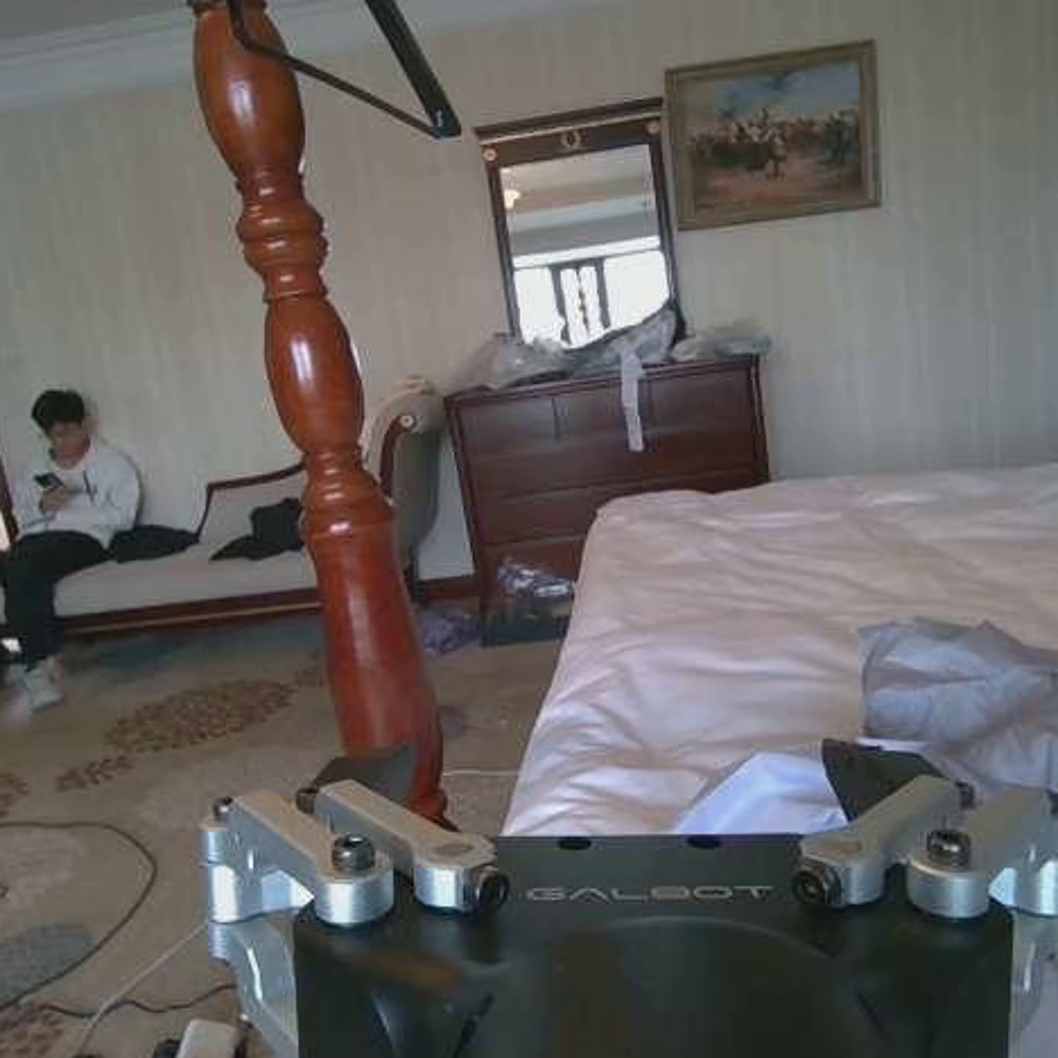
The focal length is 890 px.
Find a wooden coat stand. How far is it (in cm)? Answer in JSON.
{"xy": [249, 102], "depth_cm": 72.3}
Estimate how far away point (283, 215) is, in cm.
74.5
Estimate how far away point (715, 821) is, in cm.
51.8
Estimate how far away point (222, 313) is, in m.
3.834
